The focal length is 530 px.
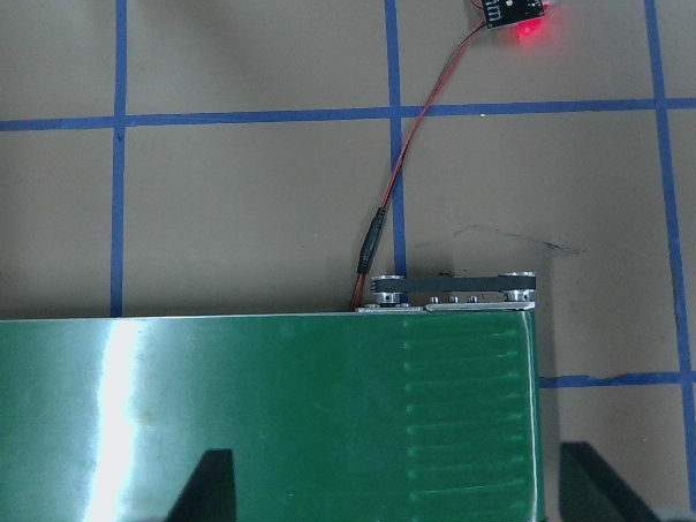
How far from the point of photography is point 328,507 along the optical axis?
37.6cm

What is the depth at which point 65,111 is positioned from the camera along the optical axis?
0.472 metres

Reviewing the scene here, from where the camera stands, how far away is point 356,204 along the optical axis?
0.462 meters

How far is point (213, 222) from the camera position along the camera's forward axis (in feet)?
1.515

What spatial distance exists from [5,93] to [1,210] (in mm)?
105

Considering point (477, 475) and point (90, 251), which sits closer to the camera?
point (477, 475)

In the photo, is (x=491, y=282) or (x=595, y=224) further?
(x=595, y=224)

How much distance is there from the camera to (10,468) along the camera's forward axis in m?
0.385

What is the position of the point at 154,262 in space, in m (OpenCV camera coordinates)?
(-0.166, 0.001, 0.459)

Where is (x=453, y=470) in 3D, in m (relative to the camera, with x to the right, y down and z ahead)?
(0.074, 0.148, 0.375)

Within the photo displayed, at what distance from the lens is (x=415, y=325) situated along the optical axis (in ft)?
1.266

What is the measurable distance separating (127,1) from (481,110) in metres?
0.332

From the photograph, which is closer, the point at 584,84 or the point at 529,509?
the point at 529,509

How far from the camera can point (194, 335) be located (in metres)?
0.391

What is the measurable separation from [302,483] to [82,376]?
0.177 m

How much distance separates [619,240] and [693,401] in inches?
5.83

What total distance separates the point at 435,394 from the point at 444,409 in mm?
12

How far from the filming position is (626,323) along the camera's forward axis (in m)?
0.450

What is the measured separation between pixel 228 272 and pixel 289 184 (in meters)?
0.092

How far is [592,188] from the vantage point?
1.513 ft

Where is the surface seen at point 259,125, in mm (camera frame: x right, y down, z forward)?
(-78, -120, 469)
